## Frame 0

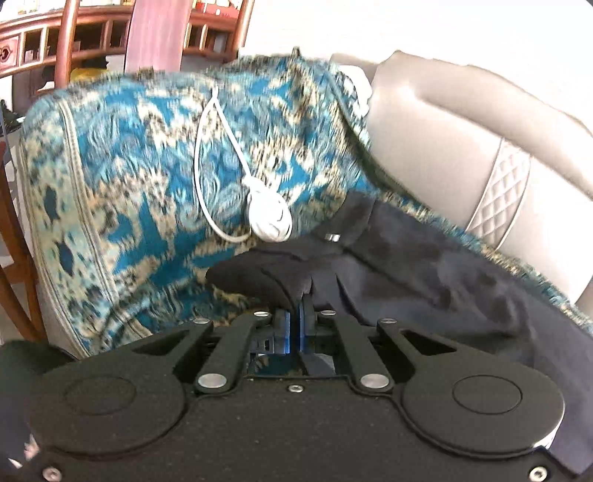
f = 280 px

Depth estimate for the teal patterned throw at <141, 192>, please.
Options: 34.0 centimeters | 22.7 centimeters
22.7 centimeters
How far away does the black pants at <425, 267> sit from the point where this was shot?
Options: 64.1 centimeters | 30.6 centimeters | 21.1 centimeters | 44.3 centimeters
30.6 centimeters
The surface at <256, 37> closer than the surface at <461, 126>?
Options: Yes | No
No
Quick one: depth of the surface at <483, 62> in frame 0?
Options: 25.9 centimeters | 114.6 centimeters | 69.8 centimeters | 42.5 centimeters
42.5 centimeters
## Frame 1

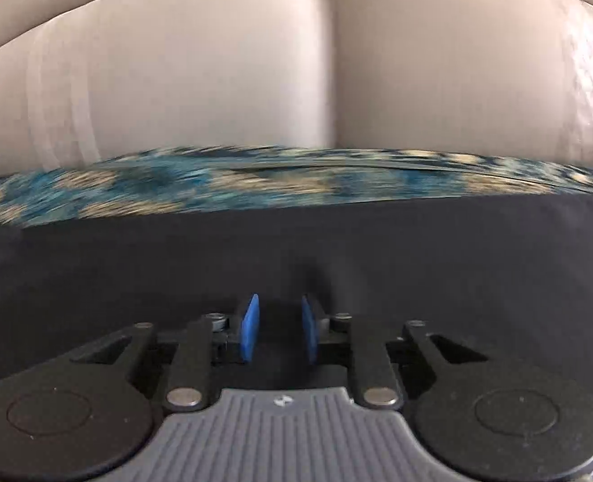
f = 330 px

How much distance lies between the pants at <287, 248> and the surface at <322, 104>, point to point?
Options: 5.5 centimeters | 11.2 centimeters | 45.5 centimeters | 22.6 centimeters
22.6 centimeters
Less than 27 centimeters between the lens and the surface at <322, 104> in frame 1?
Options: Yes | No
No
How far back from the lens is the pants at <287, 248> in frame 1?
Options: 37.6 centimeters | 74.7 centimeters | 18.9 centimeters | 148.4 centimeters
18.9 centimeters
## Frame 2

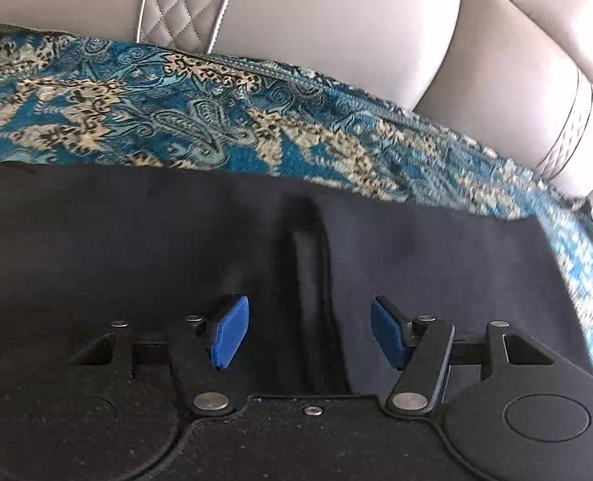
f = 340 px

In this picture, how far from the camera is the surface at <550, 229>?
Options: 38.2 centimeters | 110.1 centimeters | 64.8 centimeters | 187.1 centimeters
38.2 centimeters
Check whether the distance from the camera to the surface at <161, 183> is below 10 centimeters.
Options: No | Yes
No
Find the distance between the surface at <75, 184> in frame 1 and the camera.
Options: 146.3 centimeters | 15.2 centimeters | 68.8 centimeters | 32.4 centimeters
32.4 centimeters
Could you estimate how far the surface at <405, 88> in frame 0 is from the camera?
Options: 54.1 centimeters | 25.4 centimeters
54.1 centimeters
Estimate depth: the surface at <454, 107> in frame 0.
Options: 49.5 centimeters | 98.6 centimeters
49.5 centimeters
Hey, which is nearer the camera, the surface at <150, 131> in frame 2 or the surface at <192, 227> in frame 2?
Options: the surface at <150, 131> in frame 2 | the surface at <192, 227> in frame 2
the surface at <192, 227> in frame 2
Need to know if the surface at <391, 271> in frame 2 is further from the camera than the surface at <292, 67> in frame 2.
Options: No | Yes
No
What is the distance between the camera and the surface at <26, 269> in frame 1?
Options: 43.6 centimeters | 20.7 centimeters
20.7 centimeters
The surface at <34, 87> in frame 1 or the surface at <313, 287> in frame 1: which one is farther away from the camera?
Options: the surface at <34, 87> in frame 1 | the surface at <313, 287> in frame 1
the surface at <34, 87> in frame 1
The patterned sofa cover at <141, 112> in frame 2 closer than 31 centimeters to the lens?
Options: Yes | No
Yes
